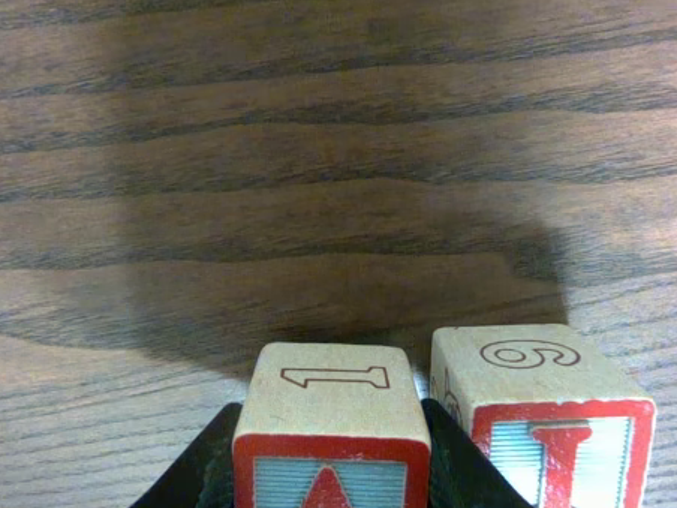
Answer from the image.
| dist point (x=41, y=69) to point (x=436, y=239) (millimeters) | 84 |
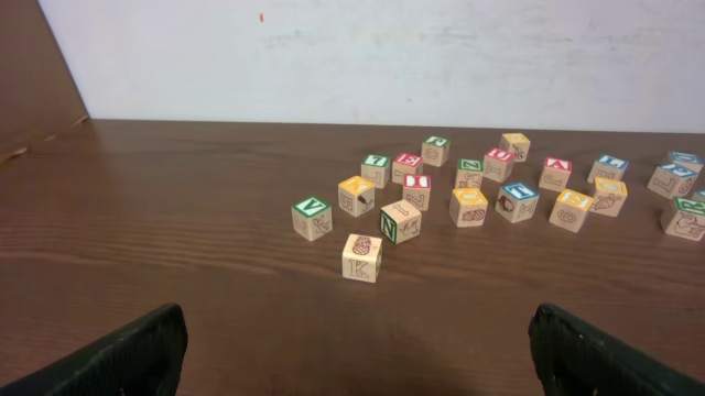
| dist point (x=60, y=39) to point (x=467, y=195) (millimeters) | 696 |
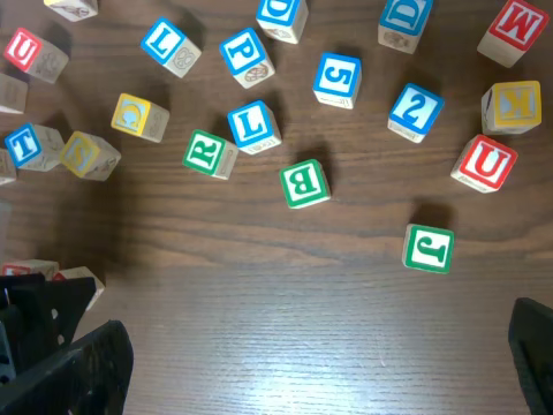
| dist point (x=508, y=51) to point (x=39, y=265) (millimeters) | 417 |
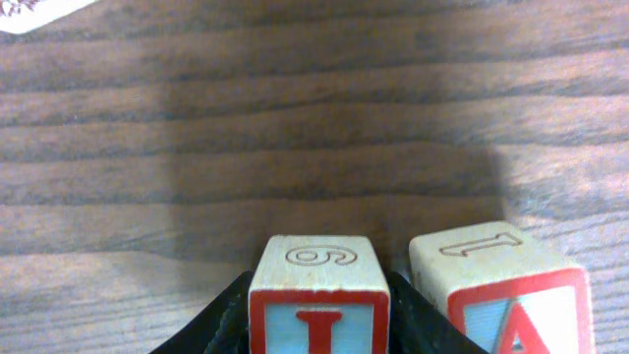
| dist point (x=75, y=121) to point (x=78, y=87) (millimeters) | 10 |
